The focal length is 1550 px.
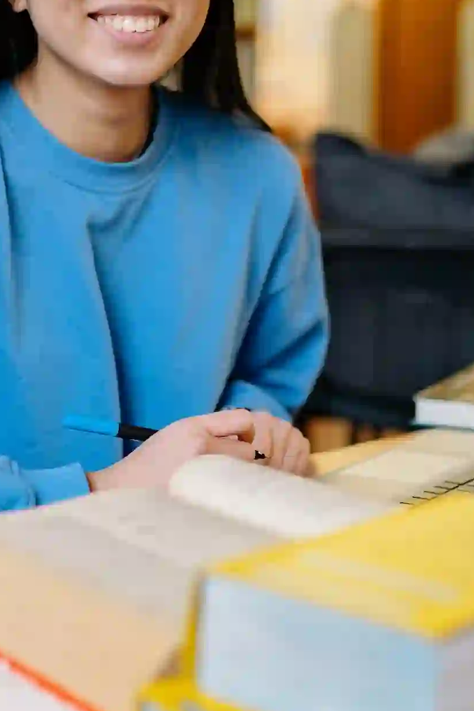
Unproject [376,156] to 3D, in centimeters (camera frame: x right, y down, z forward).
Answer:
(34, -49, 379)

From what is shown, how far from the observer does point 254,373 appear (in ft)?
5.14

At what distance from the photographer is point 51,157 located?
4.26 ft

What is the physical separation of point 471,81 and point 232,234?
8.07 m

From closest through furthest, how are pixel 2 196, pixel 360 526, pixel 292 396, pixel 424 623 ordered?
1. pixel 424 623
2. pixel 360 526
3. pixel 2 196
4. pixel 292 396

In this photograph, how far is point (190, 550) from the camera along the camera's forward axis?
0.71m

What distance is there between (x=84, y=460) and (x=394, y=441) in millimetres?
322

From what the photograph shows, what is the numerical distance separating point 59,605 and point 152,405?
714 millimetres

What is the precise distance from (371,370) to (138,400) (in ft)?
5.19

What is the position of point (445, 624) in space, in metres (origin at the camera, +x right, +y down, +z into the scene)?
(0.07, 0.09, 0.55)

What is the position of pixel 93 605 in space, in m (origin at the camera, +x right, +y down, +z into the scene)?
(-0.06, 0.11, 0.66)

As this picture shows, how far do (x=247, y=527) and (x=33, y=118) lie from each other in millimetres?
652

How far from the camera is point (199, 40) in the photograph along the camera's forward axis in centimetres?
145

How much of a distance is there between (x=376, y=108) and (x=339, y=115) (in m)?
0.40

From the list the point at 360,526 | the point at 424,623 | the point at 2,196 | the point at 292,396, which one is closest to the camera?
the point at 424,623

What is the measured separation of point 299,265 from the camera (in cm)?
152

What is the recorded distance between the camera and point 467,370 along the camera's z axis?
173 centimetres

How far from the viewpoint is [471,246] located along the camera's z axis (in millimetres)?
2865

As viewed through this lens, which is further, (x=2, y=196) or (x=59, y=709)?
(x=2, y=196)

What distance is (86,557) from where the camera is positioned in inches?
27.9

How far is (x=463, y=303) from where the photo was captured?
2.90 m

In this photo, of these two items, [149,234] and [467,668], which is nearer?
[467,668]

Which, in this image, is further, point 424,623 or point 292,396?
point 292,396
